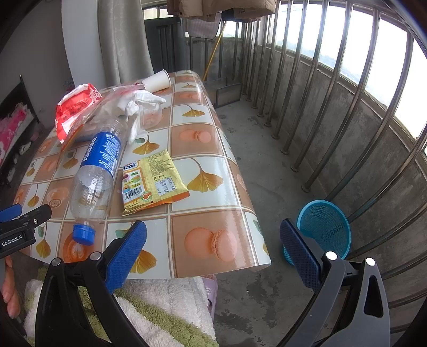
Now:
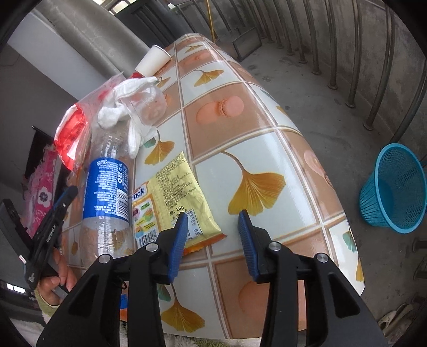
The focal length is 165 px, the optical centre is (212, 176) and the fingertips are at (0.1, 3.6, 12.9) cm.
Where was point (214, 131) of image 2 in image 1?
[188, 146]
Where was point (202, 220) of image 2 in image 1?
[177, 182]
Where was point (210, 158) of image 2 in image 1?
[182, 159]
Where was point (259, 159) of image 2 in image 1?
[211, 167]
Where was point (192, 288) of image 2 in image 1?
[152, 233]
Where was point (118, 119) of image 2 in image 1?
[132, 114]
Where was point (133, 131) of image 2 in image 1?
[135, 126]
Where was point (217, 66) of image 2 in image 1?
[202, 108]
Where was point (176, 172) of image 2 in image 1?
[161, 157]
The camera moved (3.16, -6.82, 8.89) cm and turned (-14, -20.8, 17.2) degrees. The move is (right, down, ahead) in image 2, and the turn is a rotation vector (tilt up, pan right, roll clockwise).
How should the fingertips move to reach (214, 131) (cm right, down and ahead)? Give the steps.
Same point in image 1: (188, 146)
Lens distortion: small
With the camera's turn undone = (188, 146) rotated by (14, 20.8, -17.2) degrees = (233, 102)
Parallax in y = 102 − 131 = -29 px
Pixels from centre = 102 − 176 = -74 px
Depth = (focal length × move down − pixels from centre × move ahead) ÷ parallax = (165 × (-6.82) − (-74) × 8.89) ÷ (-29) = (-1125.3 − (-657.86)) ÷ (-29) = -467.44 ÷ (-29) = 16.1 cm
Right of the camera = (x − centre x) × depth ÷ focal length = (214 − 212) × 16.1 ÷ 165 = 0.2 cm
Down from the camera = (y − centre y) × depth ÷ focal length = (131 − 176) × 16.1 ÷ 165 = -4.4 cm
Offset = (right, down, depth) − fingertips = (0.2, -4.4, 16.1) − (0.1, 3.6, 12.9) = (0.1, -8.0, 3.2) cm
Between the fingers? no
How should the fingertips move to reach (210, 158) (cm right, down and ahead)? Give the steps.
Same point in image 1: (182, 159)
Lens distortion: small
With the camera's turn undone = (182, 159) rotated by (14, 20.8, -17.2) degrees = (232, 118)
Parallax in y = 118 − 158 = -40 px
Pixels from centre = 118 − 176 = -58 px
Depth = (focal length × move down − pixels from centre × move ahead) ÷ parallax = (165 × (-6.82) − (-58) × 8.89) ÷ (-40) = (-1125.3 − (-515.62)) ÷ (-40) = -609.68 ÷ (-40) = 15.2 cm
Right of the camera = (x − centre x) × depth ÷ focal length = (210 − 212) × 15.2 ÷ 165 = -0.2 cm
Down from the camera = (y − centre y) × depth ÷ focal length = (158 − 176) × 15.2 ÷ 165 = -1.7 cm
Offset = (right, down, depth) − fingertips = (-0.2, -1.7, 15.2) − (0.1, 3.6, 12.9) = (-0.3, -5.3, 2.3) cm
Between the fingers? no
